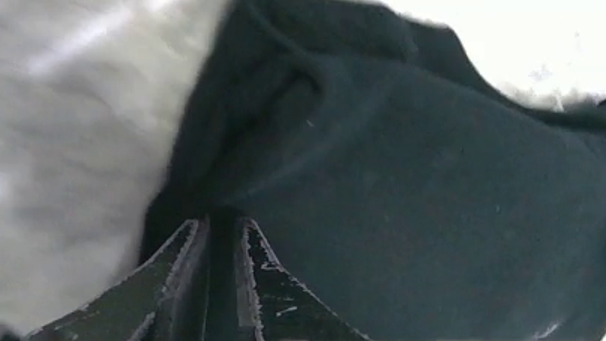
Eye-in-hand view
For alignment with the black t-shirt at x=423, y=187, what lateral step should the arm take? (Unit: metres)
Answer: 0.062 metres to the right.
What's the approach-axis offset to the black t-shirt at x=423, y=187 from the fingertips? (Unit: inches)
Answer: 1.1 inches.
